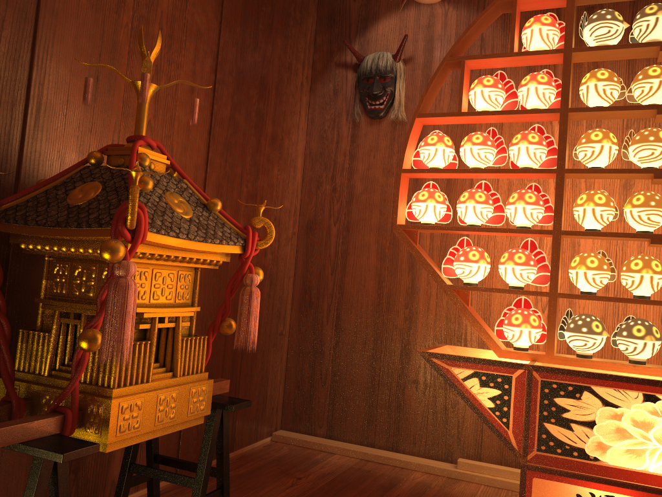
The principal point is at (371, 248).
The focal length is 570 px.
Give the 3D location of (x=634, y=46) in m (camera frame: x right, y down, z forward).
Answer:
(0.91, -0.70, 1.98)

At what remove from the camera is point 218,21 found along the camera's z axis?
2.40 metres

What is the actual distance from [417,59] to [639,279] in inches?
64.4

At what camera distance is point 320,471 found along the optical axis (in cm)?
253

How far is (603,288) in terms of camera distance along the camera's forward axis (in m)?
2.53

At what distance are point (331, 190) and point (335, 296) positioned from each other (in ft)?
1.86

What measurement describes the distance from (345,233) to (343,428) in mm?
1001

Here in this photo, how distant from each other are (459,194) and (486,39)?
0.78m

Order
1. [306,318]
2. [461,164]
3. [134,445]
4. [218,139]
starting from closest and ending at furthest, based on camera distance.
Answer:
[134,445]
[218,139]
[461,164]
[306,318]

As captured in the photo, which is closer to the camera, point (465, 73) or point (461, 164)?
point (465, 73)

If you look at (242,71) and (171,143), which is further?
(242,71)

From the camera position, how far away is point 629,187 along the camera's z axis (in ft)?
8.28

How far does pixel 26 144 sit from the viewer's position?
1622 mm

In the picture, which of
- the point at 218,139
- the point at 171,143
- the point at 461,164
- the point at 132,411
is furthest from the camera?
the point at 461,164

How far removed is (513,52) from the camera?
2133mm

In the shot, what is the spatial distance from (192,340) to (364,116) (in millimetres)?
1771

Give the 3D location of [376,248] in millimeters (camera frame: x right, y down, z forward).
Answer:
(29, 2, 2939)

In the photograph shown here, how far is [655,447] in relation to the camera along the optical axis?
1739 millimetres

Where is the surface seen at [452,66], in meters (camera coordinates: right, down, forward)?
(0.33, -0.72, 2.27)

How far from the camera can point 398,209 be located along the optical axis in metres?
2.25

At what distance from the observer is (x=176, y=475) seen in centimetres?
175

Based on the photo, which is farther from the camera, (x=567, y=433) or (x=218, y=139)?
(x=218, y=139)

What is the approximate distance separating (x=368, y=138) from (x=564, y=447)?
1804 millimetres
